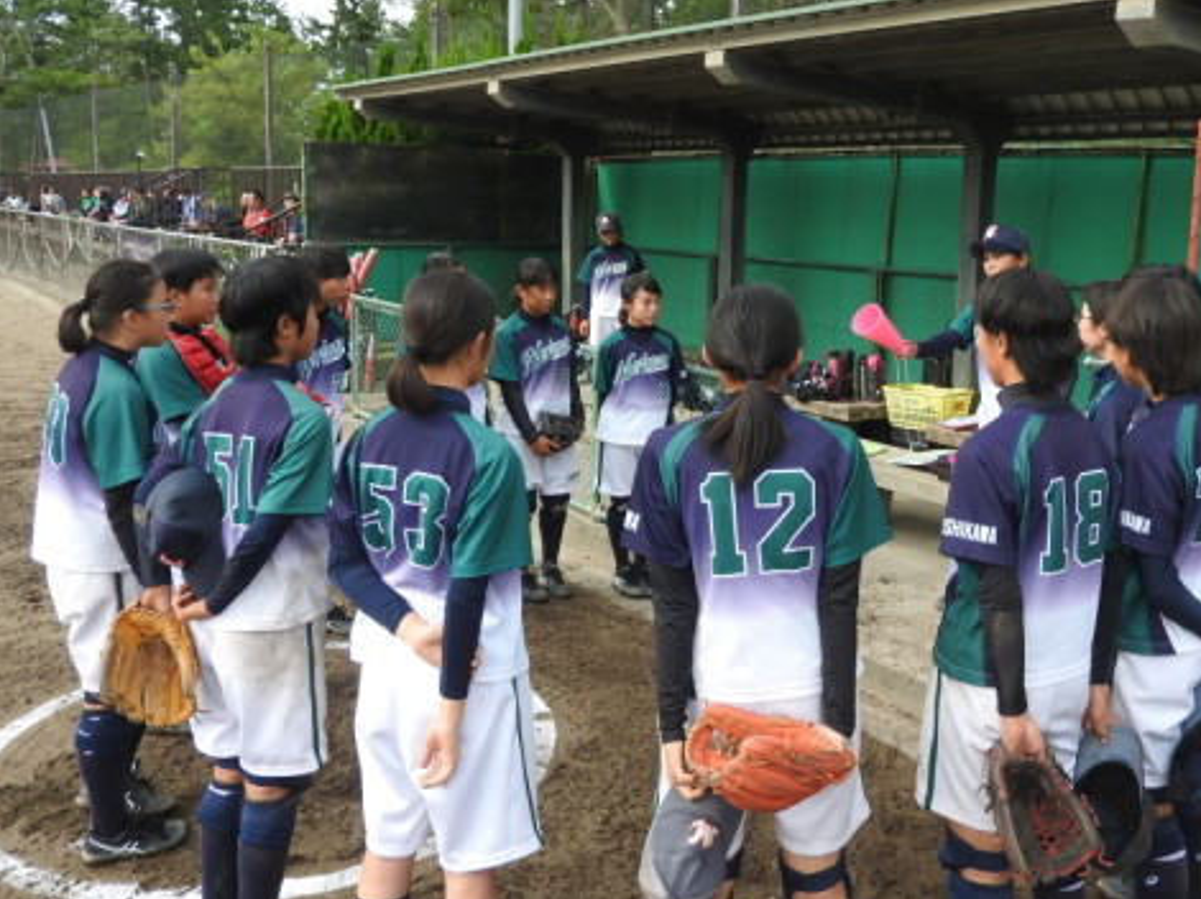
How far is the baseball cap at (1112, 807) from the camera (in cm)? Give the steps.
Opposite edges: (1094, 736), (1119, 873)
True span ≈ 27.4 cm
Span in pixels = sqrt((1119 - 1094)^2 + (873 - 736)^2) = 139 px
Focal length ≈ 1240 px
Distance = focal length * true span / span in pixels = 1240 * 27.4 / 139 = 244.4 cm
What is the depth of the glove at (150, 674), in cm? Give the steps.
Opposite edges: (149, 608), (149, 727)
True span ≈ 25.3 cm
Span in pixels = 727 - 608 = 119 px
Distance = focal length * true span / span in pixels = 1240 * 25.3 / 119 = 263.6 cm
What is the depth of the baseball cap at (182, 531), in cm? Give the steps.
Opposite edges: (188, 467), (192, 594)
True span ≈ 25.9 cm
Span in pixels = sqrt((192 - 188)^2 + (594 - 467)^2) = 127 px
Distance = focal length * true span / span in pixels = 1240 * 25.9 / 127 = 252.9 cm
